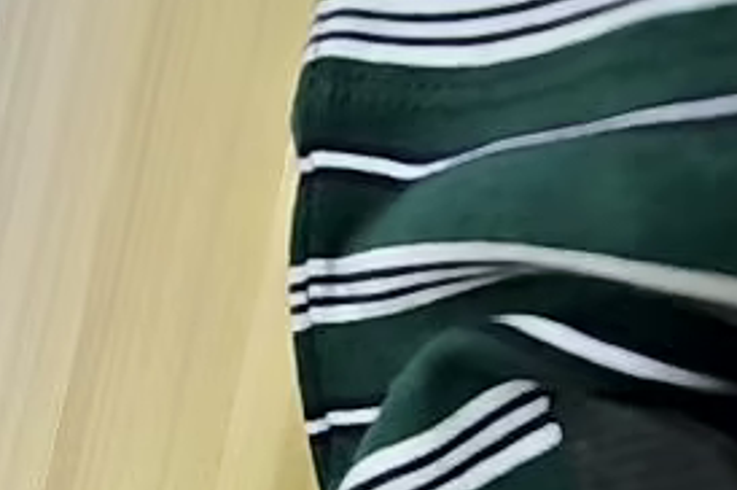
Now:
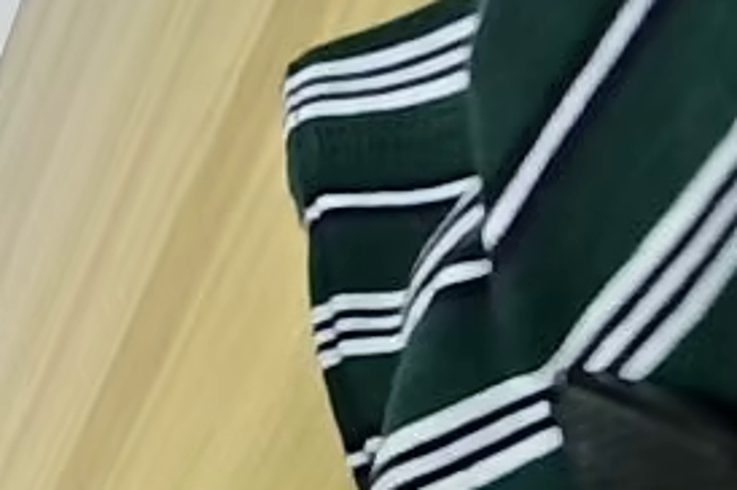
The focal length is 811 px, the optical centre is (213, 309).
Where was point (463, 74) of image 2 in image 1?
moved
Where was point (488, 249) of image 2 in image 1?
moved
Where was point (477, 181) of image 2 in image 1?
moved
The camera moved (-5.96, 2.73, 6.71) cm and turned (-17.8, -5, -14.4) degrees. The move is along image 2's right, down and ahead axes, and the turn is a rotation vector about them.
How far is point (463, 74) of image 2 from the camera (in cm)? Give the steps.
In image 1: it moved, so can't triangulate
Depth by eye ≈ 13.4 cm
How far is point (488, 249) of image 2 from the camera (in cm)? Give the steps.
In image 1: it moved, so can't triangulate
Depth by eye ≈ 12.1 cm
